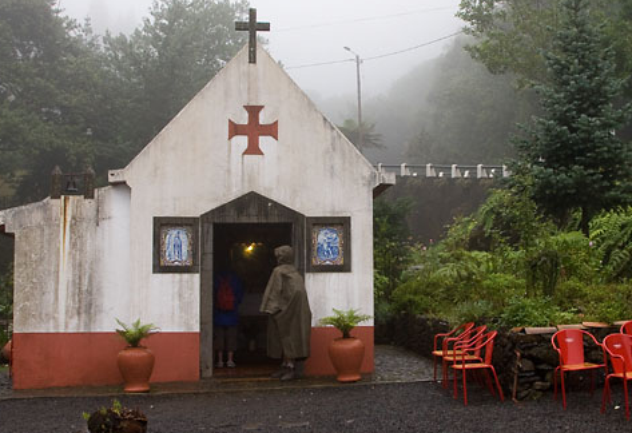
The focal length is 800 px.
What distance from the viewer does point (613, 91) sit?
643 inches

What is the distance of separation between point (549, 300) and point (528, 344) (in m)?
1.47

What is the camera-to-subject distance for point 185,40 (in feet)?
139

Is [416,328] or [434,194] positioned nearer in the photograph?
[416,328]

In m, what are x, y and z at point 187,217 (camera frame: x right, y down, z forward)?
(-1.93, 0.01, 12.14)

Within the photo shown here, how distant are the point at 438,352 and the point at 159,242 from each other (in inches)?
174

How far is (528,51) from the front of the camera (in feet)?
113

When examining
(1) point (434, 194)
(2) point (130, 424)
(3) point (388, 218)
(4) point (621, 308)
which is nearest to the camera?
(2) point (130, 424)

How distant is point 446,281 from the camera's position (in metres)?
15.6

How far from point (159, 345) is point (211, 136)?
324 cm

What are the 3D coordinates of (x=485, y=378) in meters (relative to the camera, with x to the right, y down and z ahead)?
(2.28, 2.18, 10.66)

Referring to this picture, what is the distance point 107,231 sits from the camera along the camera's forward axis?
39.6 ft

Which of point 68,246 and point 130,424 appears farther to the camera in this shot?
point 68,246

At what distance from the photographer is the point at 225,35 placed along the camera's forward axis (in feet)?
151

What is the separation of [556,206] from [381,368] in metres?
5.92

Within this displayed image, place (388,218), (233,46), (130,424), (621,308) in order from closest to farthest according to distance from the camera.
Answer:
1. (130,424)
2. (621,308)
3. (388,218)
4. (233,46)

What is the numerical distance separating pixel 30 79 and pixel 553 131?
1097 inches

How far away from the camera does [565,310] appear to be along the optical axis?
36.7 ft

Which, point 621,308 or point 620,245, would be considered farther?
point 620,245

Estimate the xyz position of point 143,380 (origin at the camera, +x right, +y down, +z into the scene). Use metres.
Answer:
(-2.41, 2.29, 11.29)

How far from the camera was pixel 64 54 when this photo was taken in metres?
40.9

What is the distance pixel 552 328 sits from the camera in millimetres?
9835

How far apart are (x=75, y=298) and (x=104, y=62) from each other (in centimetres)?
3382
